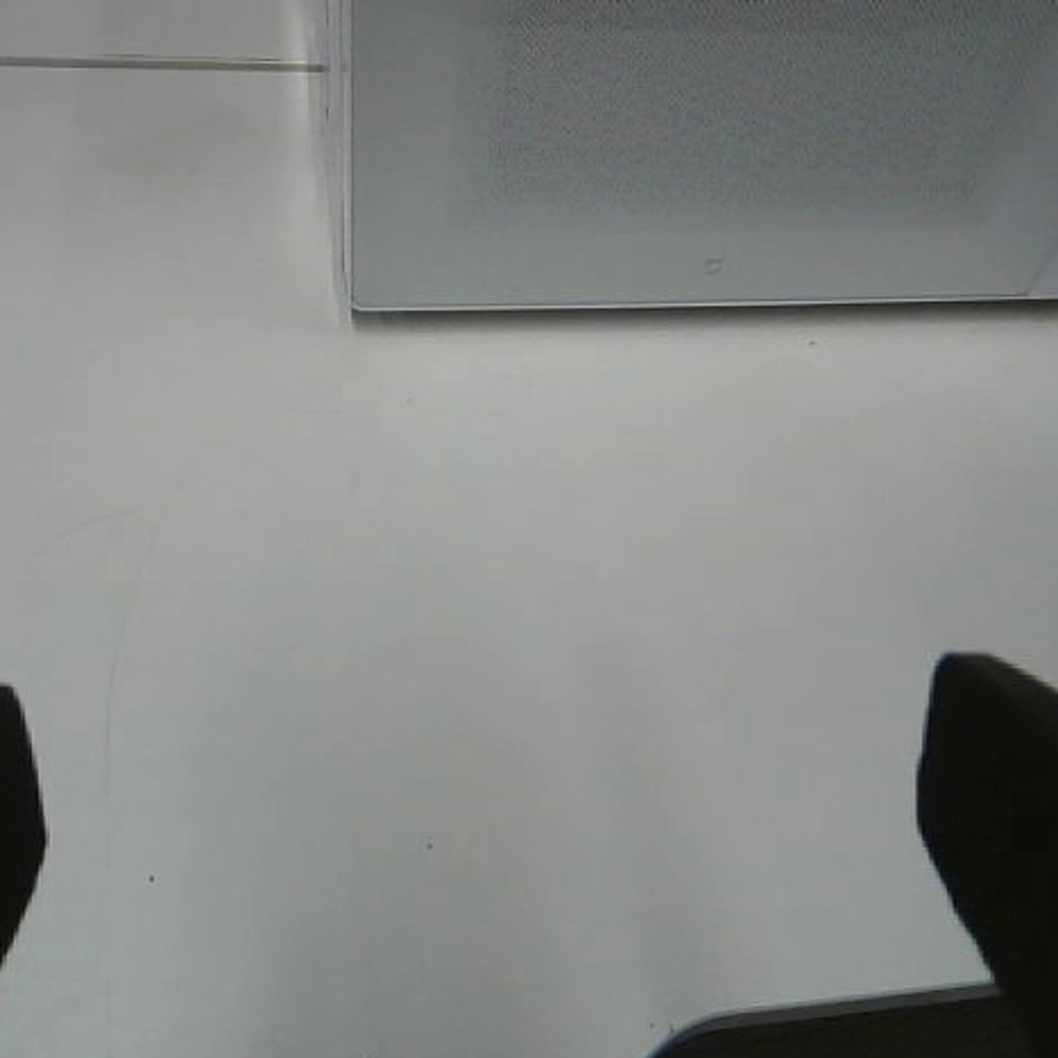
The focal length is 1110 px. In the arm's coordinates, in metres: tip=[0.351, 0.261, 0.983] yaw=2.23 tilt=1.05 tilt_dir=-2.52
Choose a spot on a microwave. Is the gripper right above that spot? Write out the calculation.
Microwave: at (544, 152)
Where the gripper would land: below the image
Error right in the image: about 0.040 m
Error up in the image: about 0.361 m
Image right, in the arm's axes = (cos(yaw), sin(yaw)) = (cos(2.23), sin(2.23)) = (-0.612, 0.790)
Image up, in the arm's axes = (-sin(yaw), cos(yaw)) = (-0.790, -0.612)
Move = error right * image right + error up * image up = 0.040 * (-0.612, 0.790) + 0.361 * (-0.790, -0.612) = (-0.310, -0.189) m
New position = tip + move = (0.351, 0.261) + (-0.310, -0.189) = (0.041, 0.072) m
Distance to move = sqrt((-0.310)^2 + (-0.189)^2) = 0.363 m
Lined up (within 0.02 m)? 0.363 >= 0.02, so no
